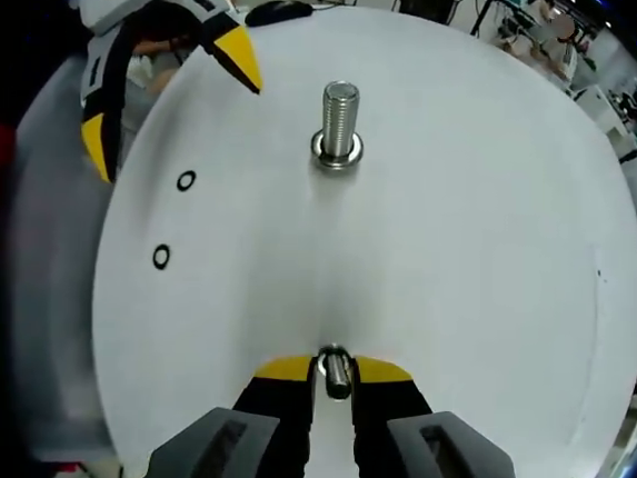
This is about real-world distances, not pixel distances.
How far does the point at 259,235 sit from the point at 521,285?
0.685ft

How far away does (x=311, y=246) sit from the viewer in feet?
0.490

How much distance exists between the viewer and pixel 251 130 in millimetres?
178

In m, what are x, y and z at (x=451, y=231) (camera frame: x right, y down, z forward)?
(0.095, -0.006, 0.150)

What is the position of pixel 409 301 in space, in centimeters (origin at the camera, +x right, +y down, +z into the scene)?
(5.8, 3.9, 13.8)

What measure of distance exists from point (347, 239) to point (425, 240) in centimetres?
5.4

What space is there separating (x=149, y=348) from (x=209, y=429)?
0.133 m

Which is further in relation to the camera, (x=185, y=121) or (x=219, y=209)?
(x=185, y=121)

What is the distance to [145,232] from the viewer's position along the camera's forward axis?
156 mm

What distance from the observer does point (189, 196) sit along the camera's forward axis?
163mm

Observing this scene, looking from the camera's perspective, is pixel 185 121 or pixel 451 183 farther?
pixel 185 121

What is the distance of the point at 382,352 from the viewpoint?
130mm

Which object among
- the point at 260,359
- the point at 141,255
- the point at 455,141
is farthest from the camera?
the point at 455,141

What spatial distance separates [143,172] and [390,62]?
28.5 centimetres

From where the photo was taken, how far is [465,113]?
185mm

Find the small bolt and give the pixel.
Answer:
[339, 374]

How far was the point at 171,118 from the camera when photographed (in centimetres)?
19.2

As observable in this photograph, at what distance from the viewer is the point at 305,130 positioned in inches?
6.91
